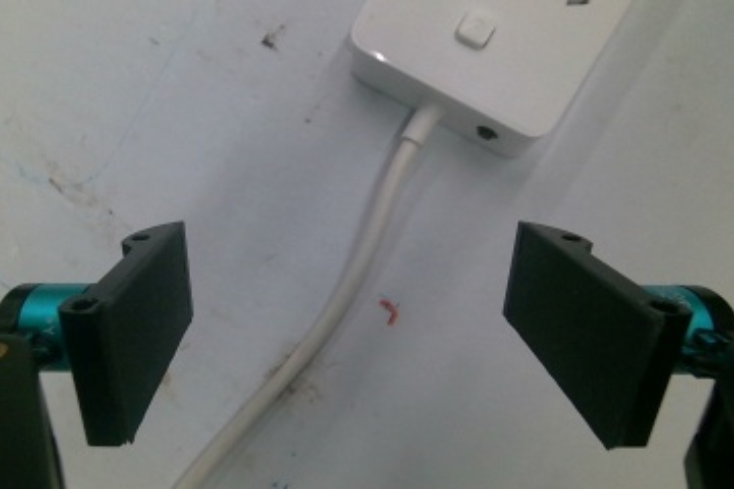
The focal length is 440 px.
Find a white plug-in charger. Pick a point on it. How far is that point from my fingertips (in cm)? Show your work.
Where the fingertips would meet: at (347, 273), depth: about 11.4 cm
White plug-in charger: at (492, 56), depth: about 16.5 cm
Forward = object depth - fingertip depth = 16.5 - 11.4 = 5.1 cm
Right of the fingertips: about 5.9 cm
Down from the fingertips: about -7.8 cm
Distance = sqrt(forward^2 + right^2 + down^2) = sqrt(5.1^2 + 5.9^2 + (-7.8)^2) = 11.0 cm
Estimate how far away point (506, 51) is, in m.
0.164
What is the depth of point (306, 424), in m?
0.194
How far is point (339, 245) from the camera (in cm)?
19.7
